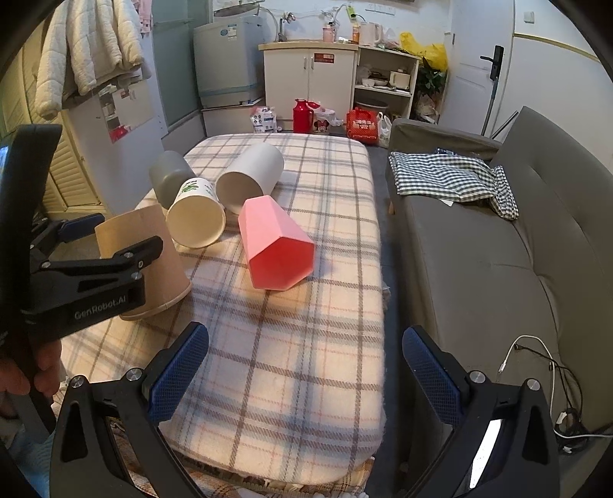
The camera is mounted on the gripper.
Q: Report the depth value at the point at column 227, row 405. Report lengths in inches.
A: 6.4
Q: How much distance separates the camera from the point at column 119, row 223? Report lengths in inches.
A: 5.5
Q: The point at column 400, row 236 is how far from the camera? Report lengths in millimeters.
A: 704
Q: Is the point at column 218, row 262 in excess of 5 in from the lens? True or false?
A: True
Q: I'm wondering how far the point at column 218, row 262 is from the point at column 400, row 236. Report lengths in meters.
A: 0.601
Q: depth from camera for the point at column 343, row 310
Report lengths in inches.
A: 8.8
